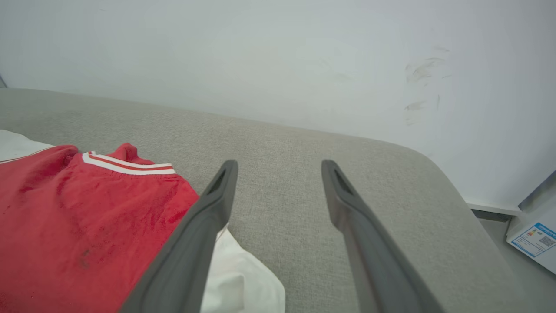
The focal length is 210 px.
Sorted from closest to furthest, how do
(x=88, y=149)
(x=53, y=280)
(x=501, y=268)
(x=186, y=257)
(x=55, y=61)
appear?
(x=186, y=257) < (x=53, y=280) < (x=501, y=268) < (x=88, y=149) < (x=55, y=61)

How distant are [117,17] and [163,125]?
1.353ft

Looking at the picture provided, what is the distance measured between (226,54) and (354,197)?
0.576 m

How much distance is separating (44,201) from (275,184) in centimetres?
23.2

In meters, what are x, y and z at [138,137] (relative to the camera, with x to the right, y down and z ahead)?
(-0.226, -0.027, 0.341)

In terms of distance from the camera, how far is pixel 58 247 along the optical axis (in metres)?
0.147

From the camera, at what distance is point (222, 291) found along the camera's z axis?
0.489 ft

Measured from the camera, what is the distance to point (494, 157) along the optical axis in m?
0.611

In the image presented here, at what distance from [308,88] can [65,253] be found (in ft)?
1.825

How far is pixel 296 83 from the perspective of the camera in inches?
22.71

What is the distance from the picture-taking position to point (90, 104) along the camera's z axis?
43.6 cm

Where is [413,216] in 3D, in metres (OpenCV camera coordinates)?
(0.182, 0.084, 0.279)

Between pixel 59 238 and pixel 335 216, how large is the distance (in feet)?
0.667

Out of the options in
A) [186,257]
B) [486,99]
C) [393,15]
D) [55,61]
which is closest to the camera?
[186,257]

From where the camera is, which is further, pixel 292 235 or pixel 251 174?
pixel 251 174

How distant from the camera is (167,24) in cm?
53.6

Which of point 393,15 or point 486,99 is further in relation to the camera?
point 486,99

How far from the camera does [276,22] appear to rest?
0.503 metres

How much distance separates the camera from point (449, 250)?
0.244 metres

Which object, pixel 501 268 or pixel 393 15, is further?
pixel 393 15

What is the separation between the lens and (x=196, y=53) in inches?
22.41

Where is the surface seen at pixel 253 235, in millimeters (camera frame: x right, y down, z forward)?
(-26, 88, 227)

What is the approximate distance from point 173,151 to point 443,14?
2.021 feet
